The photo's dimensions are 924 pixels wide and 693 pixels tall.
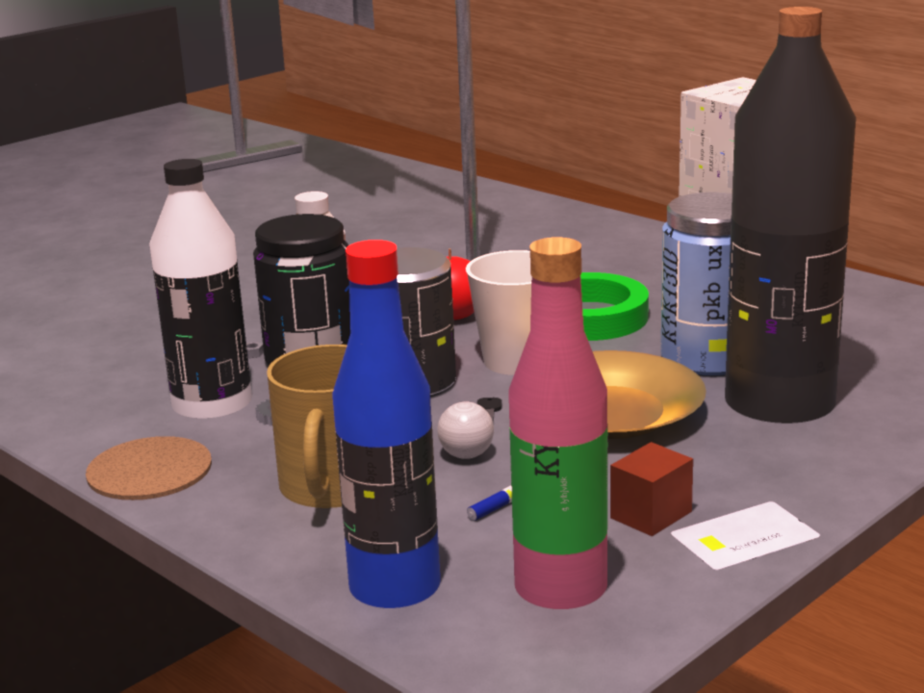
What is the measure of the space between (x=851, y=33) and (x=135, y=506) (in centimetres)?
324.1

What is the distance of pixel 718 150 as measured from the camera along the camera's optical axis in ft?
4.028

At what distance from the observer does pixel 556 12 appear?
4748mm

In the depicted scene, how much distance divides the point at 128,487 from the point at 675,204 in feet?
1.623

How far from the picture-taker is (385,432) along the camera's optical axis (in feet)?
2.814

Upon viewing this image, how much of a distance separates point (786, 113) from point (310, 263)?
40.6 centimetres

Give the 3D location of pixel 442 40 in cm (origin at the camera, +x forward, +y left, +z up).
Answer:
(527.9, 7.3, 112.6)

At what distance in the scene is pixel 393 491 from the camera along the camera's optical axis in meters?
0.874

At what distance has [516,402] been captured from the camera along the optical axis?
0.857 meters

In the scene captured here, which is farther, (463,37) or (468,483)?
(463,37)

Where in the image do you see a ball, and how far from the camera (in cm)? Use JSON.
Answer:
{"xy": [465, 430], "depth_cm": 106.2}

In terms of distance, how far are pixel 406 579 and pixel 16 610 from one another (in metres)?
1.465

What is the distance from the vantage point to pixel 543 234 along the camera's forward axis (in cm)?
154.9

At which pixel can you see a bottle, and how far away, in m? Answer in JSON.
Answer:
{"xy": [558, 442], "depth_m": 0.852}

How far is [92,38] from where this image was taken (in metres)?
2.033

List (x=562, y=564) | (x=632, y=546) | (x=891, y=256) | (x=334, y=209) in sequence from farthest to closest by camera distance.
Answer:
(x=891, y=256)
(x=334, y=209)
(x=632, y=546)
(x=562, y=564)

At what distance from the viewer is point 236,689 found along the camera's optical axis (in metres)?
2.374

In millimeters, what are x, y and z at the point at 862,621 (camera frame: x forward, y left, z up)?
(2478, -693, -475)

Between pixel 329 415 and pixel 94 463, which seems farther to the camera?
pixel 94 463
